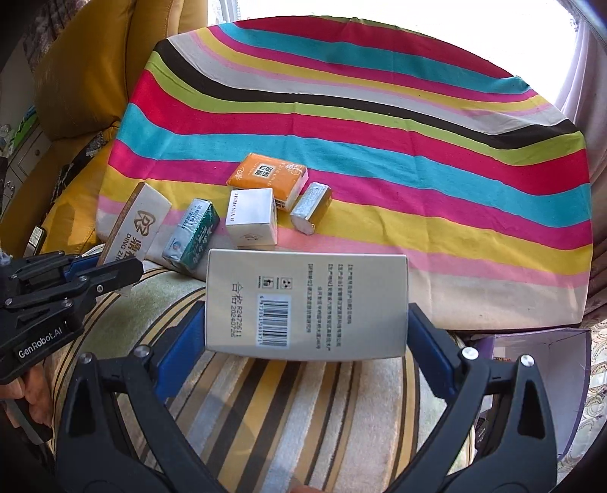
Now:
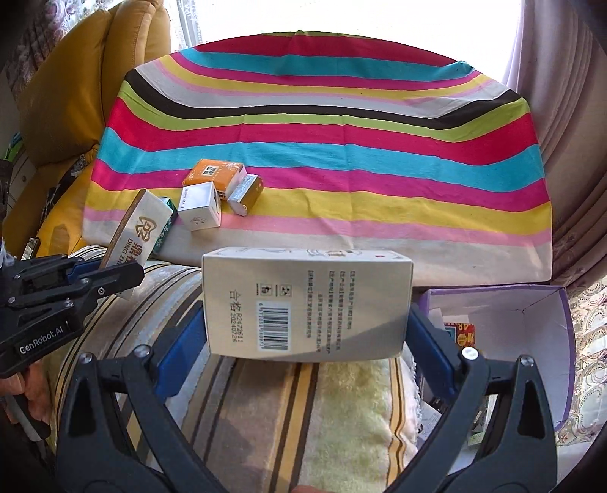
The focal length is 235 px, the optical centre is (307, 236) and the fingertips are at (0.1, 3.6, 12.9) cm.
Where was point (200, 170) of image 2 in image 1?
[250, 168]
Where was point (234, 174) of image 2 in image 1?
[297, 180]
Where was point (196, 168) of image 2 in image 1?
[245, 165]
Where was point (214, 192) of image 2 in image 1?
[273, 201]
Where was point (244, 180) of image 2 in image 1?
[311, 190]
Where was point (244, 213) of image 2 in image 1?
[309, 231]
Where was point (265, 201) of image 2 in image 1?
[333, 218]
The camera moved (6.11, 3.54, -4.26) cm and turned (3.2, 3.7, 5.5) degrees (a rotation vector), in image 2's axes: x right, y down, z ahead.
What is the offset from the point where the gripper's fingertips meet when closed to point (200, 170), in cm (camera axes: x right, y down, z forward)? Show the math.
Match in image 1: (250, 168)
Lens distortion: too large to triangulate
Estimated depth ≈ 28.2 cm
Right of the camera ≈ -14.3 cm
Down from the camera ≈ -8.8 cm
Offset = (right, down, depth) - fingertips = (-14.3, -8.8, 28.2) - (0.1, 3.6, 12.9) = (-14.4, -12.4, 15.3) cm
If I closed now, would that point be between the fingertips? no
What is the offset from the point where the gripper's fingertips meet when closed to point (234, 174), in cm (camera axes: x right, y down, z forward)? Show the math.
Match in image 1: (297, 180)
Lens distortion: too large to triangulate
Estimated depth ≈ 27.8 cm
Right of the camera ≈ -9.1 cm
Down from the camera ≈ -7.7 cm
Offset = (right, down, depth) - fingertips = (-9.1, -7.7, 27.8) - (0.1, 3.6, 12.9) = (-9.2, -11.3, 14.9) cm
If I closed now, would that point be between the fingertips? no
